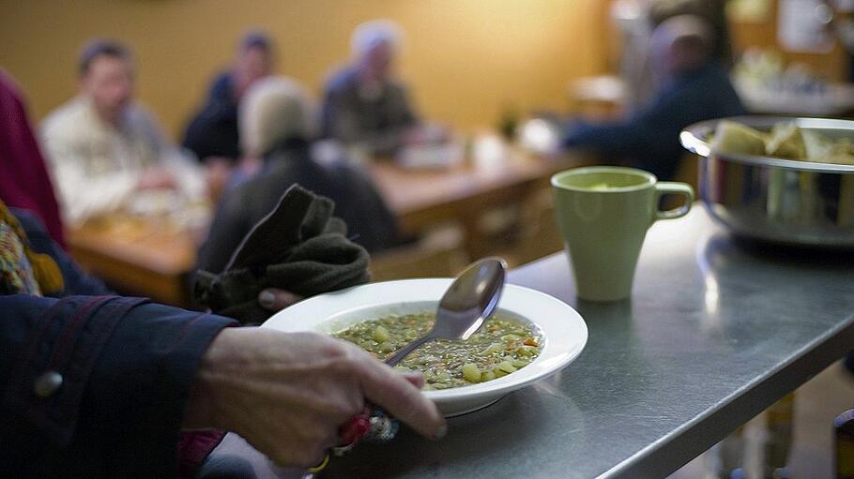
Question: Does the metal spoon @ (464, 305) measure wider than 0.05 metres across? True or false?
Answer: False.

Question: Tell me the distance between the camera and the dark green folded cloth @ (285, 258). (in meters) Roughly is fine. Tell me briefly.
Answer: Around 1.07 metres.

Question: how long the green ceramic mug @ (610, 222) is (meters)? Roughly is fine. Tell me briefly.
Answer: Best guess, 0.12 metres.

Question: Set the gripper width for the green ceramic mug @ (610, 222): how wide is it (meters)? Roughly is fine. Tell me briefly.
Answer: Just about 0.08 metres.

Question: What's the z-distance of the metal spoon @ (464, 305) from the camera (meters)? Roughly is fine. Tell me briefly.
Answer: Around 1.01 metres.

